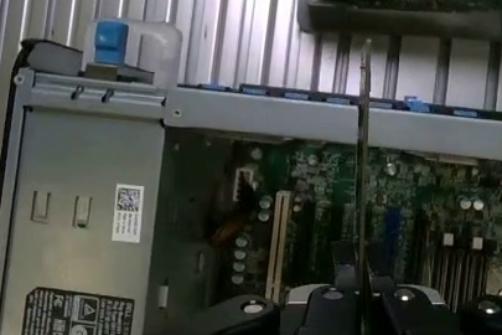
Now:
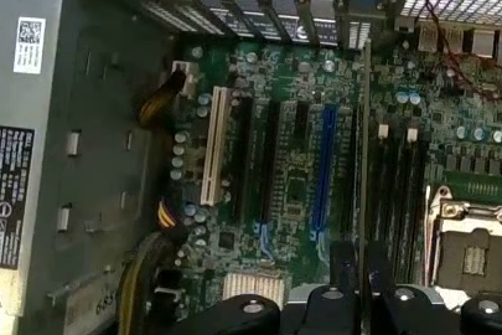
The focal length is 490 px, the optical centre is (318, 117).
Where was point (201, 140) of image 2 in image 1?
[261, 243]
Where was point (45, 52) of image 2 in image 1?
[144, 220]
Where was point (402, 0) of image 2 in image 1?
hidden
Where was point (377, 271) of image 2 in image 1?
on the gripper
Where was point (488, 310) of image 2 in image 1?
on the gripper
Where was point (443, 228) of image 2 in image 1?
out of view
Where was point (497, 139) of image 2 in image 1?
out of view
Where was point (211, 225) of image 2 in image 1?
hidden
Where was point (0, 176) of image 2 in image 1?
out of view
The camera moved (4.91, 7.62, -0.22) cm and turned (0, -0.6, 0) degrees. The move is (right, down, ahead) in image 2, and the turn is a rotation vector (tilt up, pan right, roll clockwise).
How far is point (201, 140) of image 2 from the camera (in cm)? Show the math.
In image 1: (261, 243)
Lens distortion: small
With the camera's turn undone = (261, 243) rotated by (0, 0.6, 0) degrees = (266, 243)
Shift in y = 243 - 140 = 103 px
Pixels from centre = 243 - 117 = 126 px
Depth = (focal length * move down - pixels from centre * move ahead) / shift = (490 * 7.62 - 126 * (-0.22)) / 103 = (3733.8 - (-27.72)) / 103 = 3761.52 / 103 = 36.5 cm
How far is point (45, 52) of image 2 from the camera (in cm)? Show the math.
In image 1: (144, 220)
Lens distortion: small
With the camera's turn undone = (144, 220) rotated by (0, 0.6, 0) degrees = (150, 220)
Shift in y = 220 - 52 = 168 px
Pixels from centre = 220 - 117 = 103 px
Depth = (focal length * move down - pixels from centre * move ahead) / shift = (490 * 7.62 - 103 * (-0.22)) / 168 = (3733.8 - (-22.66)) / 168 = 3756.46 / 168 = 22.4 cm
